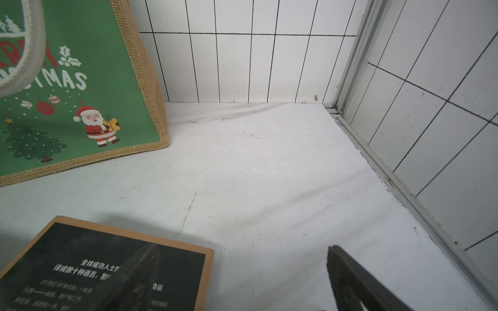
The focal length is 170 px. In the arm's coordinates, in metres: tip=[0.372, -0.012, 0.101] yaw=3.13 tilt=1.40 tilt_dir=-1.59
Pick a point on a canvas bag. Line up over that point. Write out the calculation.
Canvas bag: at (96, 84)
Where the gripper would land: (239, 307)
Gap right in the image ~ -0.193 m
Gap up in the image ~ 0.185 m
Image right, in the arm's axes = (cos(yaw), sin(yaw)) = (cos(3.13), sin(3.13)) = (-1.000, 0.012)
Image up, in the arm's axes = (-sin(yaw), cos(yaw)) = (-0.012, -1.000)
Move = gap right * image right + gap up * image up = -0.193 * (-1.000, 0.012) + 0.185 * (-0.012, -1.000) = (0.191, -0.187) m
Goal = tip + move = (0.372, -0.012) + (0.191, -0.187) = (0.563, -0.199) m
Distance to move = sqrt(0.191**2 + (-0.187)**2) = 0.267 m
Lined up before the move (within 0.02 m)? 0.267 >= 0.02, so no
